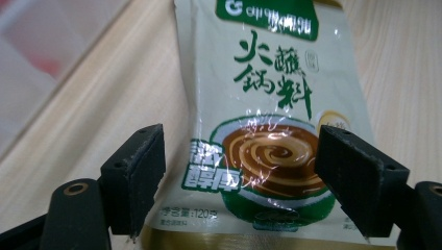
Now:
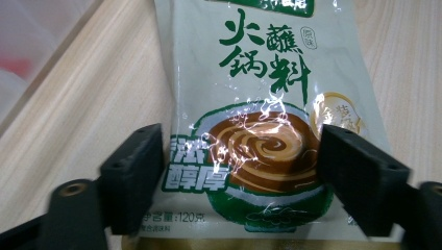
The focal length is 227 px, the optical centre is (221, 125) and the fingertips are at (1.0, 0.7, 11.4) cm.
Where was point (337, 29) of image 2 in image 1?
[336, 54]
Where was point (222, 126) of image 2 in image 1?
[235, 135]
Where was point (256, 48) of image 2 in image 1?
[266, 68]
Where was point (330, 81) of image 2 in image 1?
[330, 101]
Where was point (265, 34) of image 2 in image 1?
[273, 56]
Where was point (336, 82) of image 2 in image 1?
[334, 102]
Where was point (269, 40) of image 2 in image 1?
[277, 62]
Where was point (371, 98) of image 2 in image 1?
[365, 116]
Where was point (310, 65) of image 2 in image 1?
[312, 86]
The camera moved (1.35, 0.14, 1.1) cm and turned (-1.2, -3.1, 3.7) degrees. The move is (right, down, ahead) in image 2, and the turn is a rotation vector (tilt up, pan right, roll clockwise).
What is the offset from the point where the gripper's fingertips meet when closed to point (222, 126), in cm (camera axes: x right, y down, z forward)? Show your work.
In image 1: (235, 135)
Lens distortion: small
With the camera's turn undone = (235, 135) rotated by (1.2, 3.1, -3.7) degrees = (248, 129)
Shift in x = 248 - 222 = 26 px
Pixels from centre = 248 - 221 = 27 px
Depth = (focal length * move right - pixels from centre * move ahead) / shift = (227 * 1.35 - 27 * 1.1) / 26 = (306.45 - 29.7) / 26 = 276.75 / 26 = 10.6 cm
Right of the camera = (x - centre x) * depth / focal length = (222 - 221) * 10.6 / 227 = 0.0 cm
Down from the camera = (y - centre y) * depth / focal length = (126 - 125) * 10.6 / 227 = 0.0 cm
Offset = (right, down, depth) - fingertips = (0.0, 0.0, 10.6) - (1.0, 0.7, 11.4) = (-1.0, -0.7, -0.8) cm
Between the fingers? yes
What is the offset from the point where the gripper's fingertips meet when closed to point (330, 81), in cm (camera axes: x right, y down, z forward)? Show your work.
In image 1: (330, 101)
Lens distortion: small
With the camera's turn undone = (330, 101) rotated by (1.2, 3.1, -3.7) degrees = (344, 88)
Shift in x = 344 - 330 = 14 px
Pixels from centre = 344 - 221 = 123 px
Depth = (focal length * move right - pixels from centre * move ahead) / shift = (227 * 1.35 - 123 * 1.1) / 14 = (306.45 - 135.3) / 14 = 171.15 / 14 = 12.2 cm
Right of the camera = (x - centre x) * depth / focal length = (330 - 221) * 12.2 / 227 = 5.9 cm
Down from the camera = (y - centre y) * depth / focal length = (81 - 125) * 12.2 / 227 = -2.4 cm
Offset = (right, down, depth) - fingertips = (5.9, -2.4, 12.2) - (1.0, 0.7, 11.4) = (4.9, -3.1, 0.8) cm
Between the fingers? no
